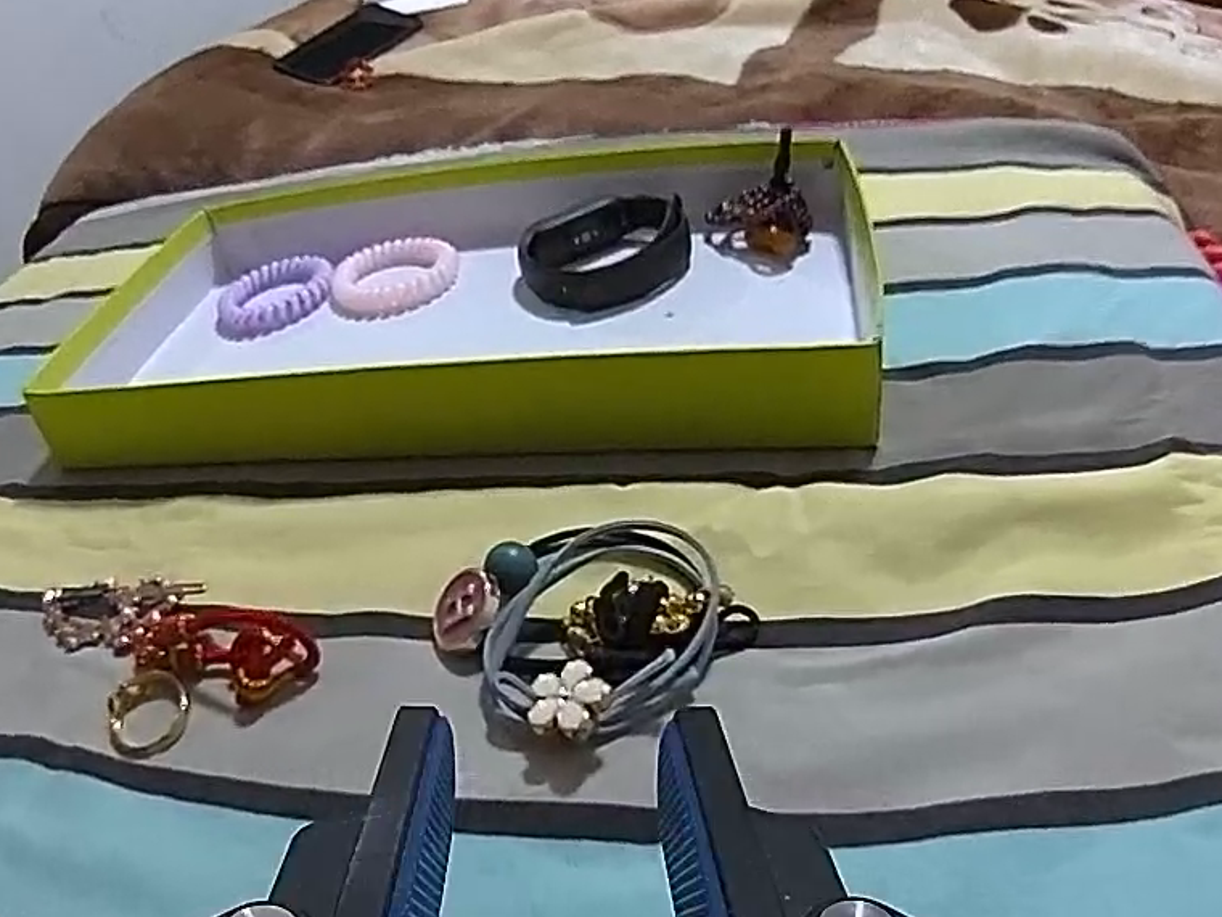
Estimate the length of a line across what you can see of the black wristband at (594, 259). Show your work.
Actual size ≈ 6.0 cm
Edge pixels: (525, 282), (688, 228)
Apparent size = √((688 − 525)² + (282 − 228)²) = 172 px
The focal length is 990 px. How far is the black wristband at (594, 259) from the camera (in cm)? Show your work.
Depth = focal length × actual size / apparent size = 990 × 6.0 / 172 = 34.5 cm
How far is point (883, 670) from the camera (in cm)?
20.0
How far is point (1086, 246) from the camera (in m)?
0.315
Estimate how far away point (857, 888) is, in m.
0.163
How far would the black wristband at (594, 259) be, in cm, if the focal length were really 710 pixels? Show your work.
Depth = focal length × actual size / apparent size = 710 × 6.0 / 172 = 24.8 cm
